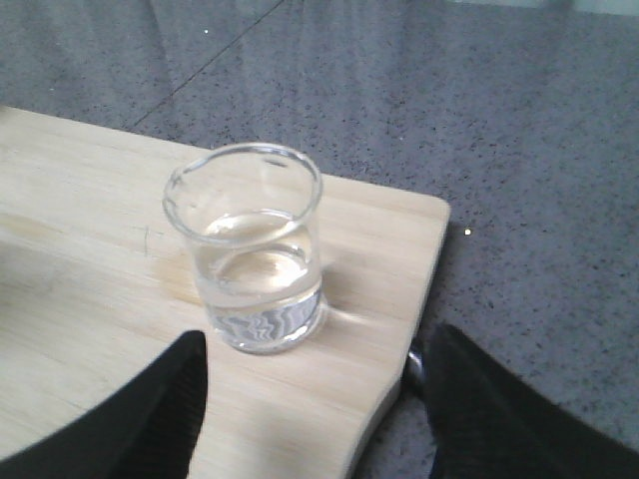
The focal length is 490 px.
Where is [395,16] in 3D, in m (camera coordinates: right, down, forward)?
(0.068, -0.199, 0.461)

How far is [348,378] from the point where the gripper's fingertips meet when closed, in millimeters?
50

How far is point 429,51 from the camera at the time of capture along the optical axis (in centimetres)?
40.1

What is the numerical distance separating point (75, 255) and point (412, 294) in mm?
144

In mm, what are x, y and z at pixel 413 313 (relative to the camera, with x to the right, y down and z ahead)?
(34, 32, 182)

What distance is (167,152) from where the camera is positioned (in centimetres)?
26.9

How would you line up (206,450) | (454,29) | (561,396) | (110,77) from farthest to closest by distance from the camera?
(454,29)
(110,77)
(561,396)
(206,450)

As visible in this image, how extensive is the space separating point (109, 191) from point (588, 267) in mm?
230

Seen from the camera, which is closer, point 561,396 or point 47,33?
point 561,396

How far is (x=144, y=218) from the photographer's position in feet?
0.75

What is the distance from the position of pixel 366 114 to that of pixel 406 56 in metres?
0.10

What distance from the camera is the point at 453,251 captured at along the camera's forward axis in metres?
0.23

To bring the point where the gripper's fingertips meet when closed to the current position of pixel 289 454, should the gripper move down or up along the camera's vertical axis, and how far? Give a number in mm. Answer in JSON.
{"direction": "down", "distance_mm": 35}

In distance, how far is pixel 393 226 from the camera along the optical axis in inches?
8.61

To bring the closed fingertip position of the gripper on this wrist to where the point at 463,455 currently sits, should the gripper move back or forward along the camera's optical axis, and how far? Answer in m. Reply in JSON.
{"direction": "back", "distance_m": 0.024}

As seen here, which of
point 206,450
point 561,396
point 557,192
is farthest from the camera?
point 557,192

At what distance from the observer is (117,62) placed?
40.4 centimetres

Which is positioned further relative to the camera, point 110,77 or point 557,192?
point 110,77

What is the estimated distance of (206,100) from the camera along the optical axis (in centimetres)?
35.2

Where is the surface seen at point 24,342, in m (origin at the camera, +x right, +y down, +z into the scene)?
(-0.109, 0.041, 0.179)

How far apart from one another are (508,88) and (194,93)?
227 millimetres

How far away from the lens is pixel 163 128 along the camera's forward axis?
324 mm

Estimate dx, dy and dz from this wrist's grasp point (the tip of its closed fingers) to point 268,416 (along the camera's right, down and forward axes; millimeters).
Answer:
(-18, 27, 37)

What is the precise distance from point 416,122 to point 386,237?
0.13m

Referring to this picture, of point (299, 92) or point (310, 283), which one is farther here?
point (299, 92)

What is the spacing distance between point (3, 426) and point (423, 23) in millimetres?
428

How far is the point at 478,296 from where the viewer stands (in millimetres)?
210
